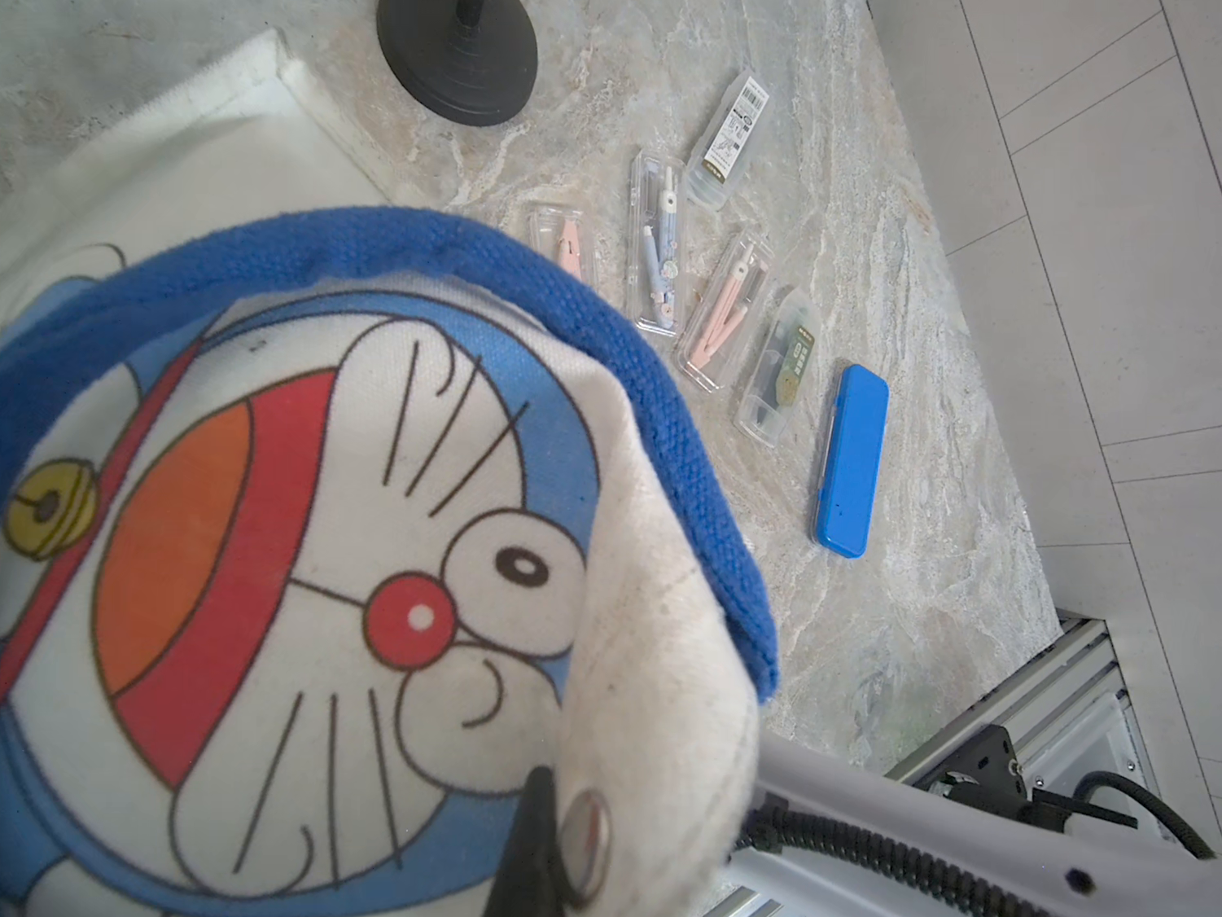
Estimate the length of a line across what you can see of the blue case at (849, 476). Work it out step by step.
True size ≈ 15.5 cm
Edge pixels: (837, 552), (868, 371)
Size in the image = sqrt((868 - 837)^2 + (552 - 371)^2) = 184 px
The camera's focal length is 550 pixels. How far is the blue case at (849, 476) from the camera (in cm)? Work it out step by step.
Distance from the camera = focal length * true size / size in the image = 550 * 15.5 / 184 = 46.3 cm
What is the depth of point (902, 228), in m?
0.551
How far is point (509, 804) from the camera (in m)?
0.118
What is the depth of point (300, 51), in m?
0.344
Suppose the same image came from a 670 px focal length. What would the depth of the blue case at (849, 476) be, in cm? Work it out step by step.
Distance from the camera = focal length * true size / size in the image = 670 * 15.5 / 184 = 56.4 cm
